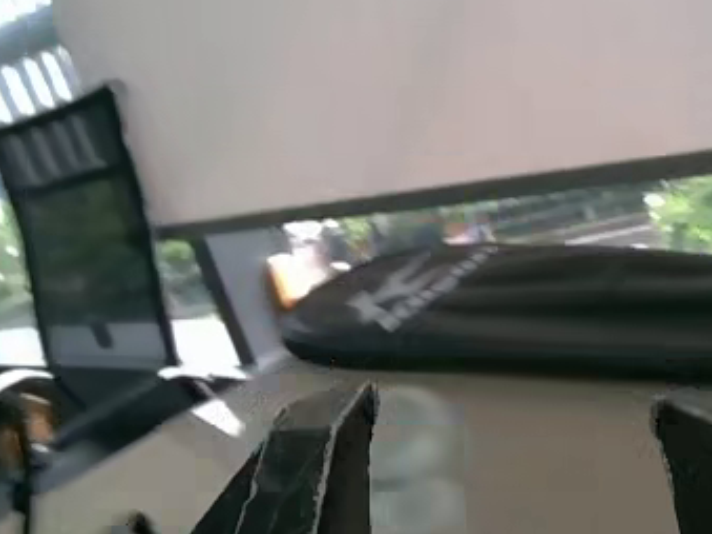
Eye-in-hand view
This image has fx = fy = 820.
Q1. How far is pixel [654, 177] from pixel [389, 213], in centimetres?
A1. roughly 39.7 cm

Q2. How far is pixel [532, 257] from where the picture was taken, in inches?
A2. Around 26.9 in.

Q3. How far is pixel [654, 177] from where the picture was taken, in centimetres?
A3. I'd say 87.1 cm.

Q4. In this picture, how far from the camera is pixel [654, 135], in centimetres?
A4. It's 85.0 cm away.

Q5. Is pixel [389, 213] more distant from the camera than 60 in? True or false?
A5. False

